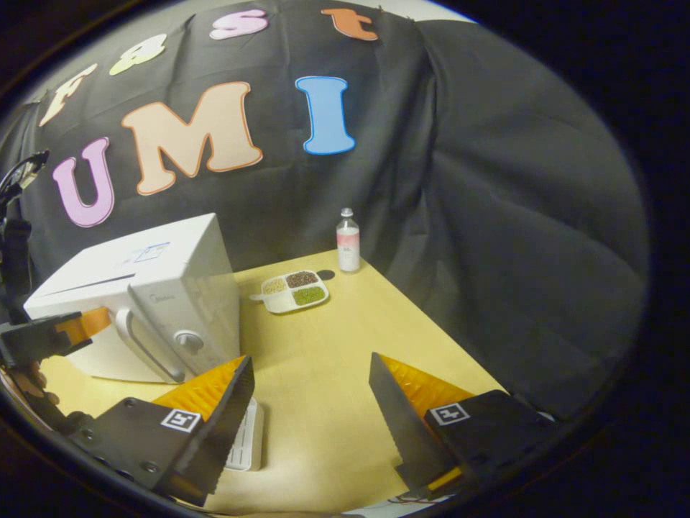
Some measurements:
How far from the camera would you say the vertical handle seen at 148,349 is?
about 8.0 inches
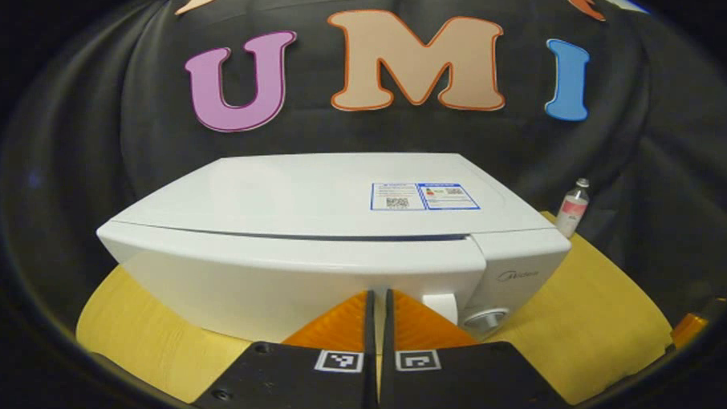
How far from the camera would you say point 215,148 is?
about 21.3 inches
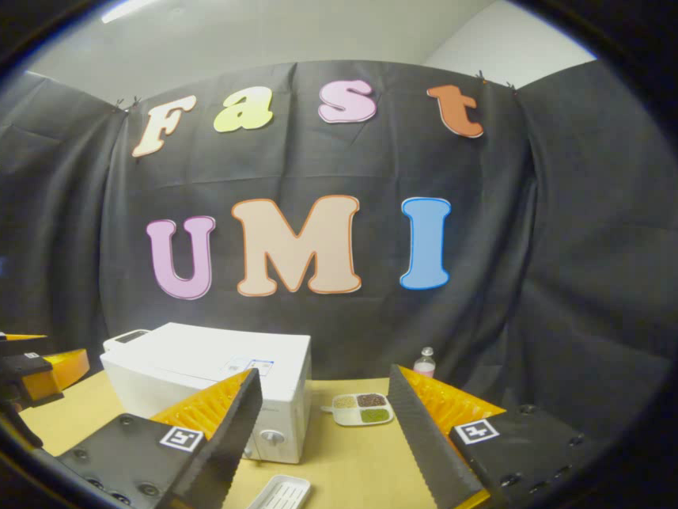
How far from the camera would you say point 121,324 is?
about 27.4 inches
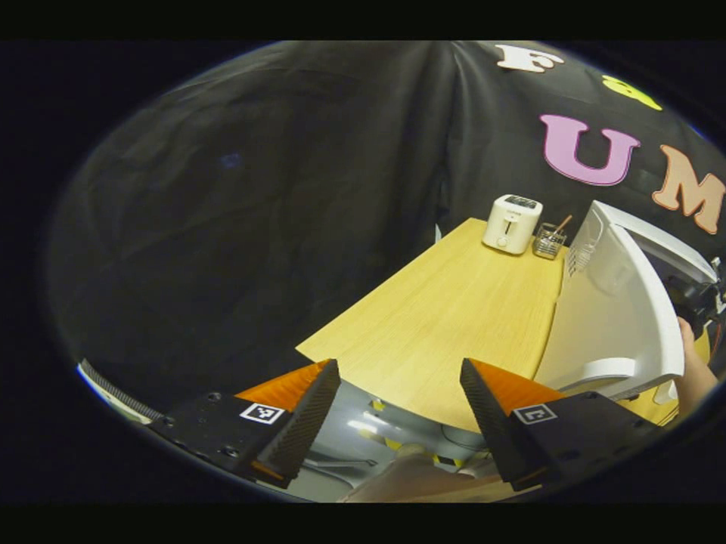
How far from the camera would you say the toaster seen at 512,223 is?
about 18.9 inches
